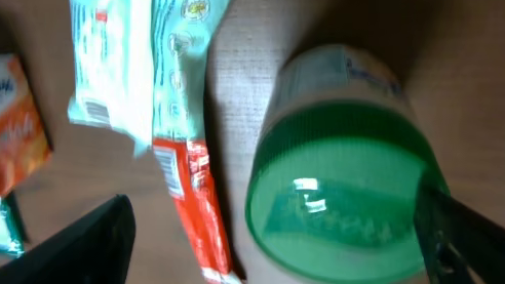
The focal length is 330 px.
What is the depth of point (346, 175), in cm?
9.5
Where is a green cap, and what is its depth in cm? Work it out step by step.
Position in the image: (344, 160)
Endpoints: (253, 164), (413, 213)
Size in pixels = √((413 - 253)² + (213 - 164)²) = 167 px
Actual size ≈ 4.9 cm
Depth = focal length × actual size / size in pixels = 330 × 4.9 / 167 = 9.7 cm
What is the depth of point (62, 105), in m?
0.209
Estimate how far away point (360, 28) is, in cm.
16.0
